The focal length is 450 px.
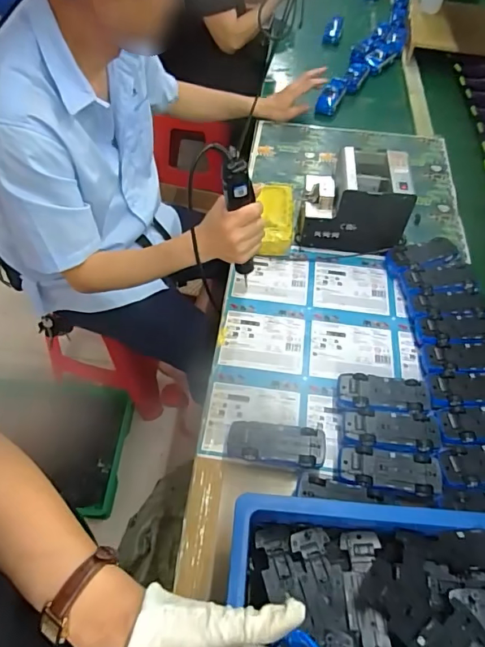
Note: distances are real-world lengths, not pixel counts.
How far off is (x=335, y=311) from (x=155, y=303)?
401 mm

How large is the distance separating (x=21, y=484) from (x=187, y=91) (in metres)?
1.005

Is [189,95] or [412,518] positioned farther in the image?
[189,95]

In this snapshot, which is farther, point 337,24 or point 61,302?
point 337,24

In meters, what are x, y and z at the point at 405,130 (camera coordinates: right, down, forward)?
(0.403, -0.478, 1.109)

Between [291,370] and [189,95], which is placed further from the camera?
[189,95]

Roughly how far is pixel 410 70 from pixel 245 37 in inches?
18.92

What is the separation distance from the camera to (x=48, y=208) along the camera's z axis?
698mm

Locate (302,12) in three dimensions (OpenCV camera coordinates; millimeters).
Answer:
(184, -957, 1377)

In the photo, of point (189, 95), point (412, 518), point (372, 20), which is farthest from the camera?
point (372, 20)

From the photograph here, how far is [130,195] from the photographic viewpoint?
94.3 centimetres

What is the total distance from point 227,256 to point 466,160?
71.4 centimetres

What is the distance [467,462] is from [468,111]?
3.111 feet

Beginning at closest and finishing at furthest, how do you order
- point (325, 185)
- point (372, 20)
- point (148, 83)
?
point (325, 185) → point (148, 83) → point (372, 20)

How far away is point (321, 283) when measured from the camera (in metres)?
0.805

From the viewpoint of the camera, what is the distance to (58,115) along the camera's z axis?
673 mm

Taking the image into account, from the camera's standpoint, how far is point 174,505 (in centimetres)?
107.1

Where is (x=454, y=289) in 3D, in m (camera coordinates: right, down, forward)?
(0.359, -0.057, 0.757)

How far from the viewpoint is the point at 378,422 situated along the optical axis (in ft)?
2.006

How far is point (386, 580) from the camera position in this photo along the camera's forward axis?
443 mm

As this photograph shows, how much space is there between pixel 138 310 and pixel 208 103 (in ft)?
1.787

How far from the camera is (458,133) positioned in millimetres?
1110

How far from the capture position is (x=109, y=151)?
0.840 meters
